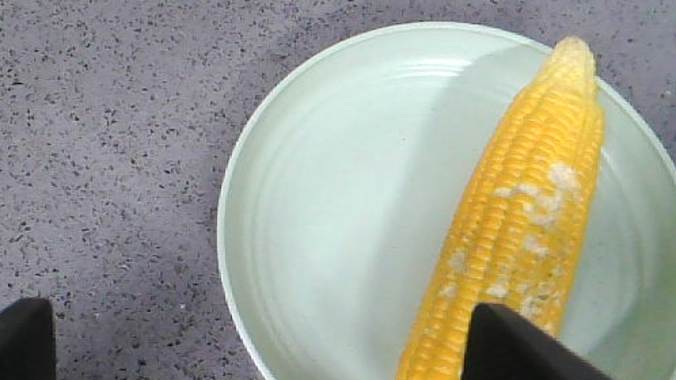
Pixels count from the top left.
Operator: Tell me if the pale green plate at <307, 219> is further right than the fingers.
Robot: yes
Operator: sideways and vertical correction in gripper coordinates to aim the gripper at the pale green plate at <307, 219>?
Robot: 2.1 cm to the right / 4.9 cm down
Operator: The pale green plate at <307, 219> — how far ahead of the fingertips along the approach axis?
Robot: 16.4 cm
